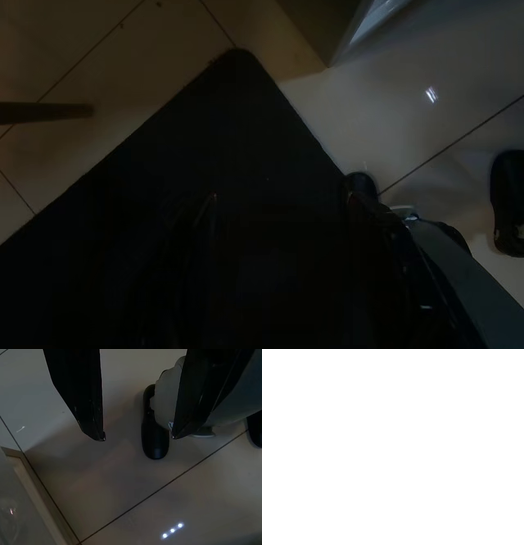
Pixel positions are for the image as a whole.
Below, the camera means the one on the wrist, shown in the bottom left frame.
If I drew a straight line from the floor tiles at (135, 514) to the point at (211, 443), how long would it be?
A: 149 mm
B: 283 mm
B

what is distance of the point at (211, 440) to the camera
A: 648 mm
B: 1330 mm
A

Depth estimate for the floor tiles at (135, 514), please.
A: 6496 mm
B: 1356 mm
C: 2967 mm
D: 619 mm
D

